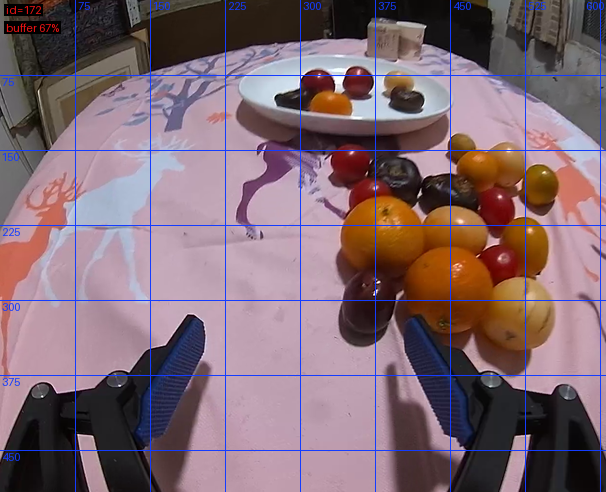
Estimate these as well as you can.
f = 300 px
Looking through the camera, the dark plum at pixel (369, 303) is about 0.135 m away.
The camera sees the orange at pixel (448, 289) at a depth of 0.120 m.
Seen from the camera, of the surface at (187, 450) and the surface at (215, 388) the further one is the surface at (215, 388).
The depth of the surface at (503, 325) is 0.117 m.
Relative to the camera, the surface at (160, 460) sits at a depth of 0.097 m.
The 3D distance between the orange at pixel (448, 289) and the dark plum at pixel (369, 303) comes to 0.038 m.
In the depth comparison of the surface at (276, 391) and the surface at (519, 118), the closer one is the surface at (276, 391).
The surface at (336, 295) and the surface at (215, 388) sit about 0.081 m from each other.
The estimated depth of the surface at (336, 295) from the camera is 0.163 m.
